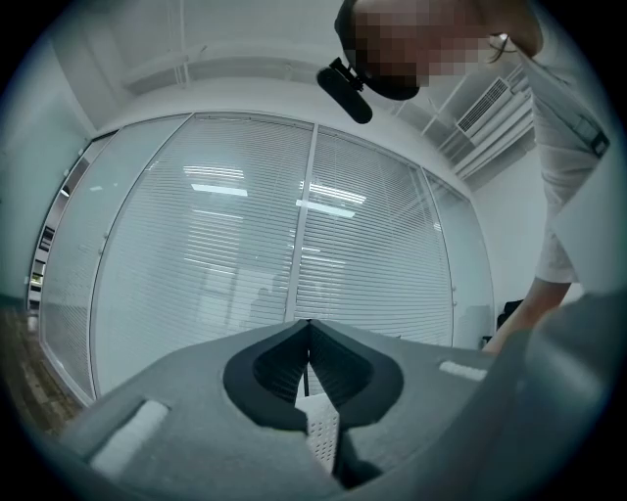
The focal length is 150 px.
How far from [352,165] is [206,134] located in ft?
3.473

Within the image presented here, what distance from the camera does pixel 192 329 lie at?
0.439m

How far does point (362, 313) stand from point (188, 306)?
0.743m

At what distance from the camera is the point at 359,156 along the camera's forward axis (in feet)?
3.237

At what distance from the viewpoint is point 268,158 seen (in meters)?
0.780

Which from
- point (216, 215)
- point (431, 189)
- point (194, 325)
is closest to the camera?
point (194, 325)

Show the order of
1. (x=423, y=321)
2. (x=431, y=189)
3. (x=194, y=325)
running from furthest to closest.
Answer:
(x=431, y=189) > (x=423, y=321) > (x=194, y=325)

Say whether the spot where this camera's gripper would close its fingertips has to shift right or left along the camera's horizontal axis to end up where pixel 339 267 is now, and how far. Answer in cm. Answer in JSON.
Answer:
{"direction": "right", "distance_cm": 11.1}

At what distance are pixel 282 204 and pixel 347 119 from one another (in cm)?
125.4

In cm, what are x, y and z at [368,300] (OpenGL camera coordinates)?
(26.0, -24.0, -65.4)

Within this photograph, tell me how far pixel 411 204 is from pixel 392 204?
0.216 m

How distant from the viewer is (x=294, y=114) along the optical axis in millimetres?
995

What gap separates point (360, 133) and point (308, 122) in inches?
19.23

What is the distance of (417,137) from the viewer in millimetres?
1504

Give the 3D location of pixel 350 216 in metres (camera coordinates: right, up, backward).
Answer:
(0.197, 0.182, -0.777)

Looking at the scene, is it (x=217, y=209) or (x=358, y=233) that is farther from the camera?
(x=358, y=233)

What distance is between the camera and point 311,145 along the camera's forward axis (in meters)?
0.886

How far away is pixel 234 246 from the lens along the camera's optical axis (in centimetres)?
58.4

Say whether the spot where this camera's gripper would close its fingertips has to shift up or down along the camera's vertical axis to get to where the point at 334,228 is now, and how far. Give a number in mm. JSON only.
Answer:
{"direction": "up", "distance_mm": 163}

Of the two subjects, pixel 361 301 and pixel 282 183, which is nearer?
pixel 361 301

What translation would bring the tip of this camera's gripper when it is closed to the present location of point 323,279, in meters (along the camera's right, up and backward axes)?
(0.036, -0.075, -0.528)

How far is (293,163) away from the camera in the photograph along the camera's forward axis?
80.5cm

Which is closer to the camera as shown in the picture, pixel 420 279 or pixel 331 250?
pixel 331 250

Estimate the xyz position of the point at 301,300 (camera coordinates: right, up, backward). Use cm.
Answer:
(-5.1, -20.9, -58.7)

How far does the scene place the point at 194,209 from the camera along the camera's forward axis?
581 millimetres

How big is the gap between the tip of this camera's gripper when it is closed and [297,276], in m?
0.504

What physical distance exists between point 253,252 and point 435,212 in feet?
4.532
